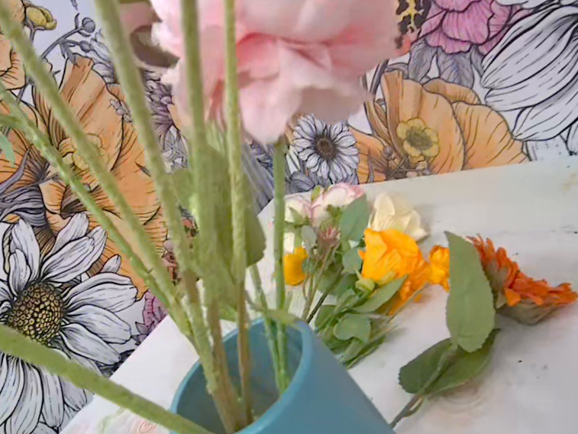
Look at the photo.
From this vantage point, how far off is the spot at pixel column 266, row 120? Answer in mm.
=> approx. 159 mm
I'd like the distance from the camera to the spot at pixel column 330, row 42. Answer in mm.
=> approx. 151 mm
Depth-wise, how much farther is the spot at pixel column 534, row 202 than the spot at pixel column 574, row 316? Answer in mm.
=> approx. 150 mm
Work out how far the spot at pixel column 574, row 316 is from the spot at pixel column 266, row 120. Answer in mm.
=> approx. 370 mm
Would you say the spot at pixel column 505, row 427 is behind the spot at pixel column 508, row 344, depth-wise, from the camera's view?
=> no
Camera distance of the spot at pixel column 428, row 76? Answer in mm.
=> approx. 691 mm
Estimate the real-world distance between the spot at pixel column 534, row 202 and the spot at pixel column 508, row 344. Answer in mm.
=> approx. 197 mm
